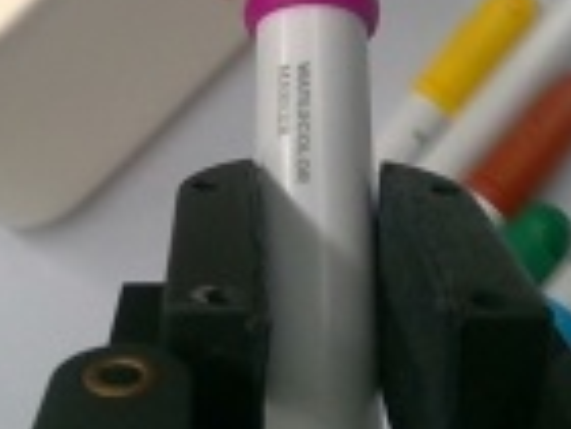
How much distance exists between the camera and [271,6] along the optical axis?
0.118 metres

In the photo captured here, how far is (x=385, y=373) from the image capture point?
93 mm

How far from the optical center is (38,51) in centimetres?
23.6

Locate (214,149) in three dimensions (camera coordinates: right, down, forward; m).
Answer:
(-0.024, -0.022, 0.293)

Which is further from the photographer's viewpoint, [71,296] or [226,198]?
[71,296]

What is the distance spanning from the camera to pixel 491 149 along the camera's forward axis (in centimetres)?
24.9

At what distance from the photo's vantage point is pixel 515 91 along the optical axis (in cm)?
25.2

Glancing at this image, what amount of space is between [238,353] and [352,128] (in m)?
0.038

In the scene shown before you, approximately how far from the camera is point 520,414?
0.075 meters

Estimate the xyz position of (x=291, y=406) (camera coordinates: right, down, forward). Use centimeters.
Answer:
(0.0, 1.9, 9.0)

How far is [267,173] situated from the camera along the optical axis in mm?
104

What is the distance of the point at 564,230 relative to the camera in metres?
0.234

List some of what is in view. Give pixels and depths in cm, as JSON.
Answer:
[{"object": "white marker", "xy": [316, 185], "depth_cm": 9.8}]

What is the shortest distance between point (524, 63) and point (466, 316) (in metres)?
0.195

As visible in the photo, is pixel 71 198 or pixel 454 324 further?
pixel 71 198

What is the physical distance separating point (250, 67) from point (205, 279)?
229 millimetres

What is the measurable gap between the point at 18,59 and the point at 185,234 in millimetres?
164

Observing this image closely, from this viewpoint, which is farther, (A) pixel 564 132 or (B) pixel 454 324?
(A) pixel 564 132
